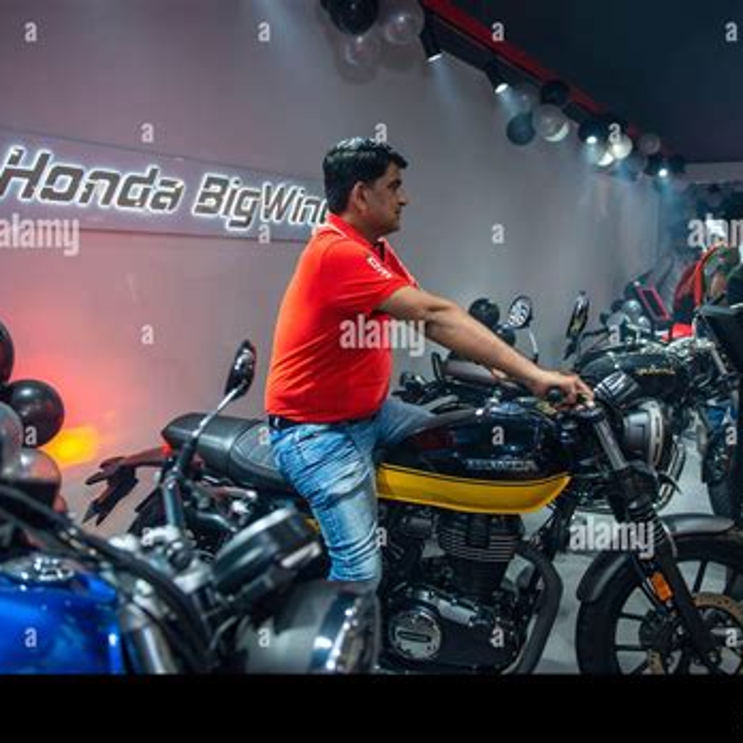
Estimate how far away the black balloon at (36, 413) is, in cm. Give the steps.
Edges: (16, 380), (48, 443)
Physical size ≈ 24.5 cm
Size in pixels = sqrt((48 - 16)^2 + (443 - 380)^2) = 71 px
Focal length ≈ 740 px
Distance = focal length * physical size / size in pixels = 740 * 24.5 / 71 = 255.4 cm
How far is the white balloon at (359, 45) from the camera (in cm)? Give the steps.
Edges: (364, 32), (364, 67)
Physical size ≈ 19.8 cm
Size in pixels = 67 - 32 = 35 px
Distance = focal length * physical size / size in pixels = 740 * 19.8 / 35 = 418.6 cm
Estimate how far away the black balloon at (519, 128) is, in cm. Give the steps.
Edges: (522, 111), (522, 146)
Physical size ≈ 28.5 cm
Size in pixels = 146 - 111 = 35 px
Distance = focal length * physical size / size in pixels = 740 * 28.5 / 35 = 602.6 cm
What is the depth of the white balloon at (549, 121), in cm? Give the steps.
Edges: (551, 104), (551, 142)
Physical size ≈ 32.8 cm
Size in pixels = 142 - 104 = 38 px
Distance = focal length * physical size / size in pixels = 740 * 32.8 / 38 = 638.7 cm
